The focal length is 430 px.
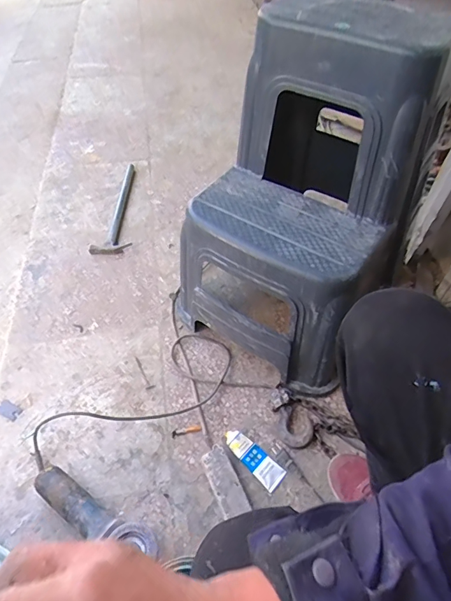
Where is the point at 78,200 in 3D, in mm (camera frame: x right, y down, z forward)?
(-512, -349, 1484)

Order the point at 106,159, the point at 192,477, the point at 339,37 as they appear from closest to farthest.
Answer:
the point at 339,37 < the point at 192,477 < the point at 106,159

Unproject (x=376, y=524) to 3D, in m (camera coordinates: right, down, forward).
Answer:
(0.104, 0.154, 0.300)

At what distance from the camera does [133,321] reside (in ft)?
3.693

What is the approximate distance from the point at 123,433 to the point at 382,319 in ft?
2.158

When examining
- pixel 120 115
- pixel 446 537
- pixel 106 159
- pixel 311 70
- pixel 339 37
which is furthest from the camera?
pixel 120 115

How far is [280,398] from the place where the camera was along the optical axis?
0.946 metres

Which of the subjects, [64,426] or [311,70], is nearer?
[311,70]

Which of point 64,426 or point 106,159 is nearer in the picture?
point 64,426

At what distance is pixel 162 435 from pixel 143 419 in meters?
0.055

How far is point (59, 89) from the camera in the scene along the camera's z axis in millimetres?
2087

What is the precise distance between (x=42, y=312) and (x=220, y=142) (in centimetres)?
103.7

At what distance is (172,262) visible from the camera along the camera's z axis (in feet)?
4.156

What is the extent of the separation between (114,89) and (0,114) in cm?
54.3

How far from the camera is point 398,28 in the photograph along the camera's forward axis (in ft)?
2.443

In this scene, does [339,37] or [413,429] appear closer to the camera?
[413,429]

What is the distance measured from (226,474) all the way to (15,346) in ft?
2.037

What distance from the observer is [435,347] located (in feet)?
1.494

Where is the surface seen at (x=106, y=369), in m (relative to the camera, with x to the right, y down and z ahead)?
(-0.284, 0.164, 1.037)

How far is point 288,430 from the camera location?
91.4cm

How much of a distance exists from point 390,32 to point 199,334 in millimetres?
754

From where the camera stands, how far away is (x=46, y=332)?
43.77 inches

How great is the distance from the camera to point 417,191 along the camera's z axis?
89.4cm
